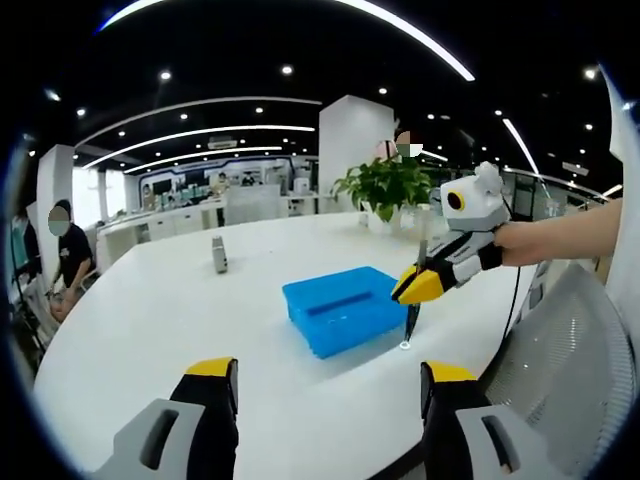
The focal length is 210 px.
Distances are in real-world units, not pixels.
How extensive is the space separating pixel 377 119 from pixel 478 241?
3.524 m

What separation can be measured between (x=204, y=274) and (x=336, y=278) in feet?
1.147

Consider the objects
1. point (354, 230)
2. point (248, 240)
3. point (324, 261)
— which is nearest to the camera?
point (324, 261)

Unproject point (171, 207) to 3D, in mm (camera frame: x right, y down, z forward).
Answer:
(-3867, -1244, 3943)

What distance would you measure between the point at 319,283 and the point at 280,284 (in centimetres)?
13.2

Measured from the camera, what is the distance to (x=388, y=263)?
1.774ft

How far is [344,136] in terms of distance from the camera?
2.839 meters

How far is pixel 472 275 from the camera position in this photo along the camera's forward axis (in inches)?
7.39

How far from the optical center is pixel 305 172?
4845 millimetres

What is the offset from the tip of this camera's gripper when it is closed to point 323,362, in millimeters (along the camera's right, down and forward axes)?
(-12, 69, 121)

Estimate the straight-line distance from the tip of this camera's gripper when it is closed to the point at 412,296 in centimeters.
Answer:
12.0

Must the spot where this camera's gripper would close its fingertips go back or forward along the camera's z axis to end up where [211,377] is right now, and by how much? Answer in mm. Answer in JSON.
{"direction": "back", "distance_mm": 41}

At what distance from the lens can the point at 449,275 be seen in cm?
19.2

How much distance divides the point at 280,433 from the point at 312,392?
61 mm

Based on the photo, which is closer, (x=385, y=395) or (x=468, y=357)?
(x=385, y=395)

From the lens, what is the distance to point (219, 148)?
4.132m

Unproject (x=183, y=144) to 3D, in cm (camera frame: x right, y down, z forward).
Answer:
(-363.7, -282.4, 369.4)

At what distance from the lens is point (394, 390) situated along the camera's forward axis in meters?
0.191

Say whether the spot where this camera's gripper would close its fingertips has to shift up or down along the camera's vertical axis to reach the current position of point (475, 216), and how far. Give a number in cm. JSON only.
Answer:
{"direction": "up", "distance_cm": 10.6}

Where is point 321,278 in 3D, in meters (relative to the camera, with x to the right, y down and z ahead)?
(-0.014, 0.032, 0.333)

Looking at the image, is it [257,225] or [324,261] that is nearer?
[324,261]

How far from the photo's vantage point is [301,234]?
0.825 meters

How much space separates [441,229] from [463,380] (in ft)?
2.819

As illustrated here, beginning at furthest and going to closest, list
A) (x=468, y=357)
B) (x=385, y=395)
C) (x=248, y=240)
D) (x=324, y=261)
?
(x=248, y=240)
(x=324, y=261)
(x=468, y=357)
(x=385, y=395)

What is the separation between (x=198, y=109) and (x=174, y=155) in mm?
1707

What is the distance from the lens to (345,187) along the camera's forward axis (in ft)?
2.628

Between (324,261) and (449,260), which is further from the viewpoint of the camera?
(324,261)
